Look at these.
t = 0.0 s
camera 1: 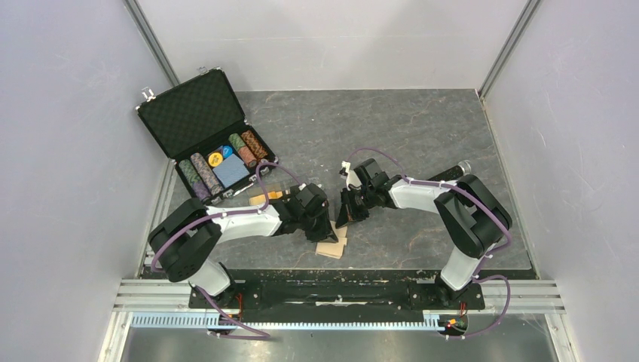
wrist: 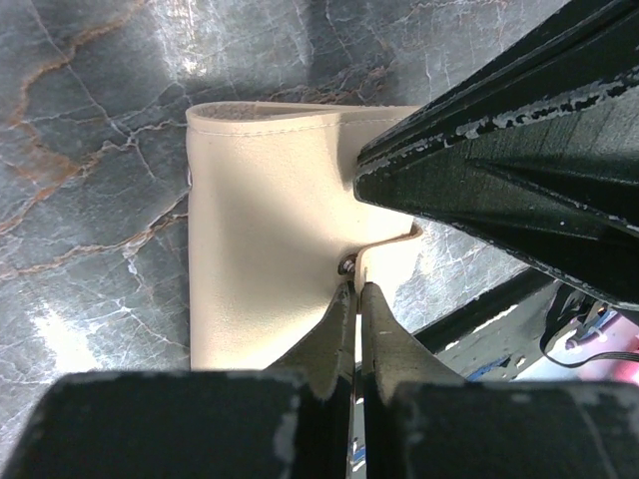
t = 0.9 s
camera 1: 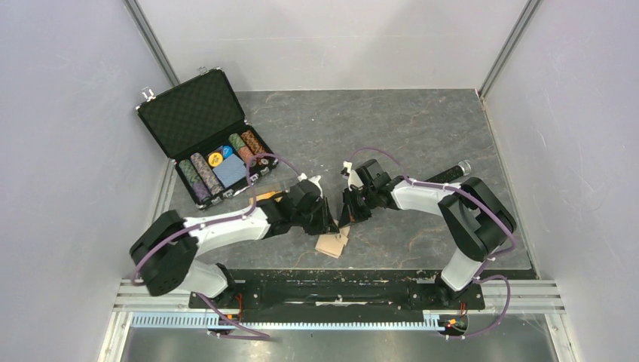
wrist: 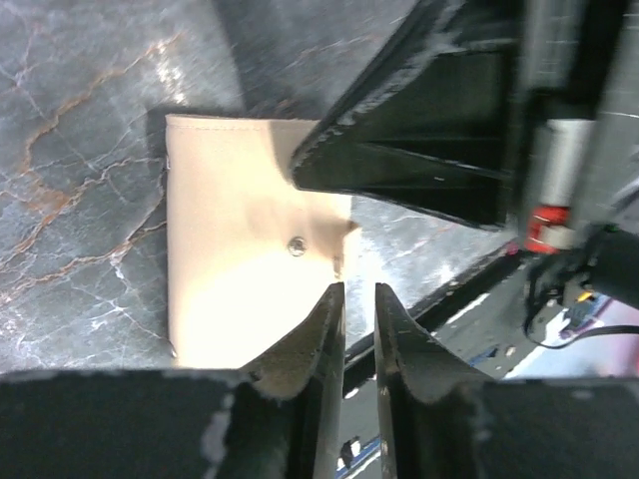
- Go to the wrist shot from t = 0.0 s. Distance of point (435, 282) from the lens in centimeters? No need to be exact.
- 21 cm
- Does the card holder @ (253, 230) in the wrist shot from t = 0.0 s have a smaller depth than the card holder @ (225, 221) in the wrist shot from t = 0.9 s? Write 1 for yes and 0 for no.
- 1
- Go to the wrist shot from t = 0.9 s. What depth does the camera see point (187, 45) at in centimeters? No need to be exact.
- 15 cm
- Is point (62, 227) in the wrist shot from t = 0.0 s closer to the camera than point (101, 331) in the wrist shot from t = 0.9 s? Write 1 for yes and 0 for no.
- 1
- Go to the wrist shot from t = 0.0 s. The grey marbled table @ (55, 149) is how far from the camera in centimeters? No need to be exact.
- 10 cm
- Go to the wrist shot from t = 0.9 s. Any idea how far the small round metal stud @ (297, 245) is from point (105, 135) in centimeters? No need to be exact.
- 8 cm
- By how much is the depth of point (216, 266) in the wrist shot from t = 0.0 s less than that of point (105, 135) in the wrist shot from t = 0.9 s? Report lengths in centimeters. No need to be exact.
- 2 cm
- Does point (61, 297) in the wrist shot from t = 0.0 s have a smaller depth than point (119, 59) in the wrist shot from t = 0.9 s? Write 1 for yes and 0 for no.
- 1
